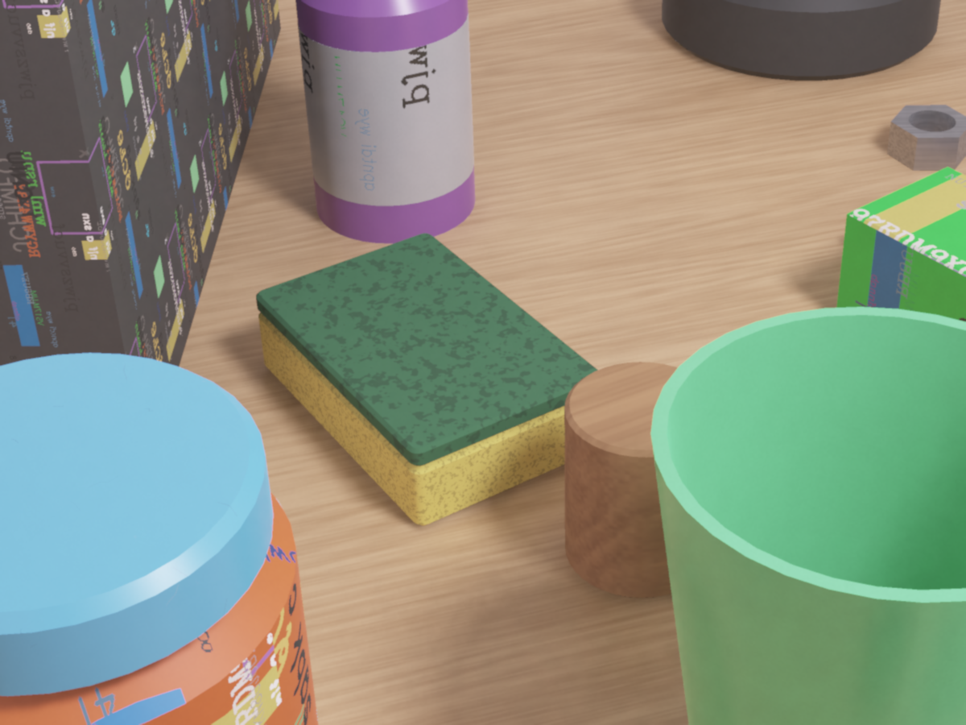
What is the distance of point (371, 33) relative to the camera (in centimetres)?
53.3

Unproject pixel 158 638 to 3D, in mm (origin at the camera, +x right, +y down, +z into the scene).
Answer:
(-43, 36, 221)

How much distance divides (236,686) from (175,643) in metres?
0.014

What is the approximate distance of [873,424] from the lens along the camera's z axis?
36.2 cm

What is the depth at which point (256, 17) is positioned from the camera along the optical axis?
66.5cm

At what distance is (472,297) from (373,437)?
62 millimetres

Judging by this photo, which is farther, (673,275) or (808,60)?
(808,60)

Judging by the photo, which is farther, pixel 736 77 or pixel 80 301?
pixel 736 77

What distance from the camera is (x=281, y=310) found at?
496mm

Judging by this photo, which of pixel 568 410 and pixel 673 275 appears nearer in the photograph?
pixel 568 410

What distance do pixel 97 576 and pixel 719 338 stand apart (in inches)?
6.46

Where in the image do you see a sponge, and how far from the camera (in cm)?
(423, 374), 46.8 cm

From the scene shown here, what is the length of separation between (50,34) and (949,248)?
260mm

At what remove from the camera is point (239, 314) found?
54.5 cm

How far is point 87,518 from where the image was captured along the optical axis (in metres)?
0.227

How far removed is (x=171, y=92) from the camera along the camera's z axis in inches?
20.21

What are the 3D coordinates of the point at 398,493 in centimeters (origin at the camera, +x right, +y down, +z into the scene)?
(-2.3, 3.6, 45.8)

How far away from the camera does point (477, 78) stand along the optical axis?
68.2 cm
